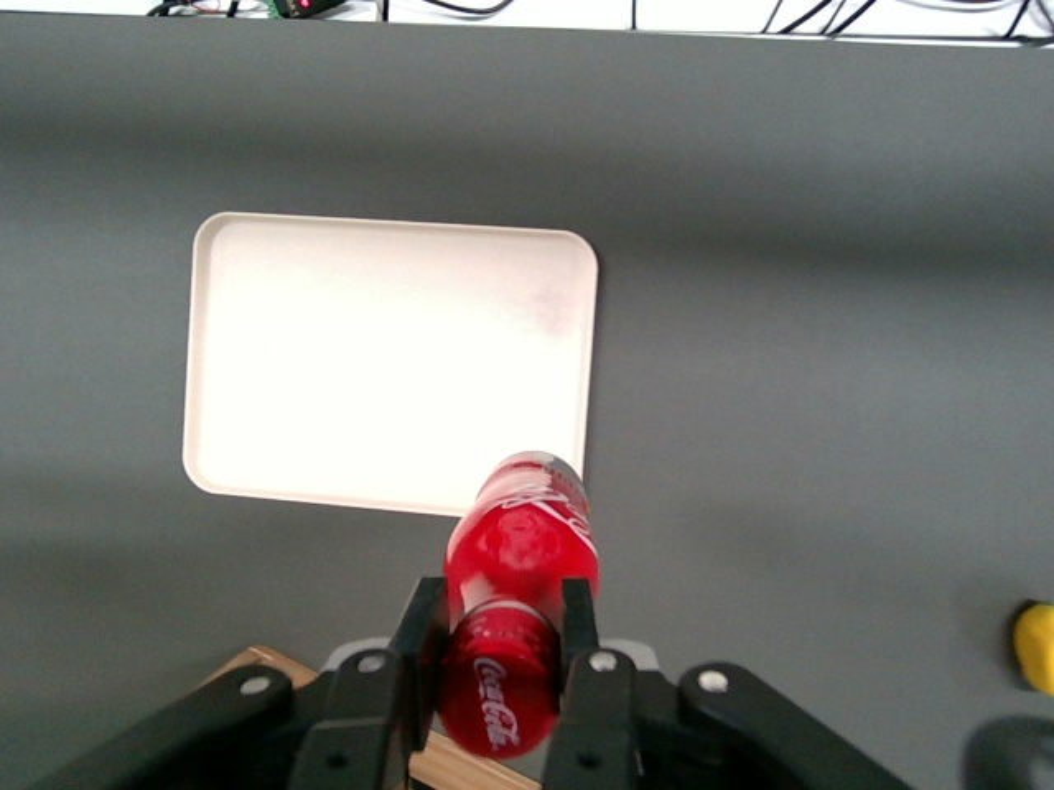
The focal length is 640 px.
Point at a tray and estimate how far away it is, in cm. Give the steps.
Position in the image: (330, 362)
Edges: (188, 354), (588, 378)
Size in the image = √((588 − 188)² + (378 − 354)²) = 401 px
Actual size ≈ 38.1 cm
Depth = focal length × actual size ÷ size in the image = 640 × 38.1 ÷ 401 = 60.8 cm
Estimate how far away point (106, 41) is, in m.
0.597
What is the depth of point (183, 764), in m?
0.088
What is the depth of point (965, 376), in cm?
56.0
